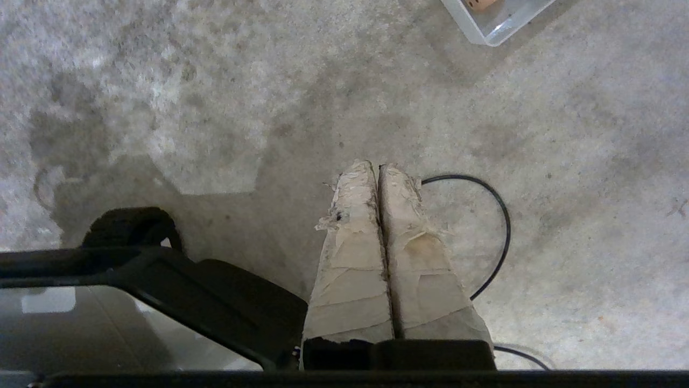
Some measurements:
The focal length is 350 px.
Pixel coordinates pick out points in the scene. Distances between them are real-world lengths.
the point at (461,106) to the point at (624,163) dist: 25.1 cm.
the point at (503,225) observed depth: 51.6 cm.
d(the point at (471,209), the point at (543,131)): 14.6 cm.
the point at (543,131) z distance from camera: 47.6 cm.
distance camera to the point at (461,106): 47.3 cm.
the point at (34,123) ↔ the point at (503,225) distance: 71.8 cm.
